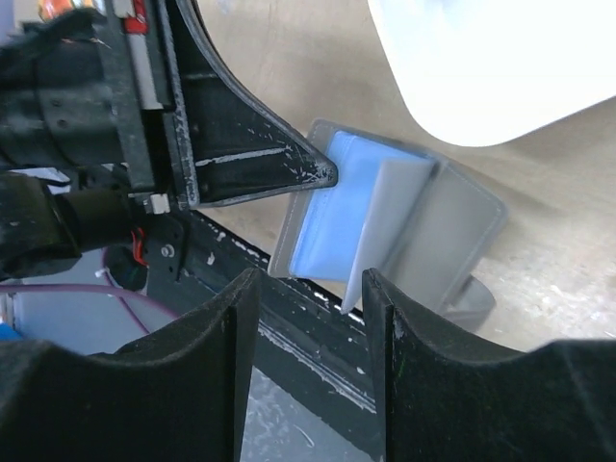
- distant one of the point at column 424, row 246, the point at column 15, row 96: the point at column 424, row 246
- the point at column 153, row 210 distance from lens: 17.2 cm
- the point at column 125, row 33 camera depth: 14.8 cm
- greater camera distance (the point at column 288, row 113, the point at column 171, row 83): the point at column 288, row 113
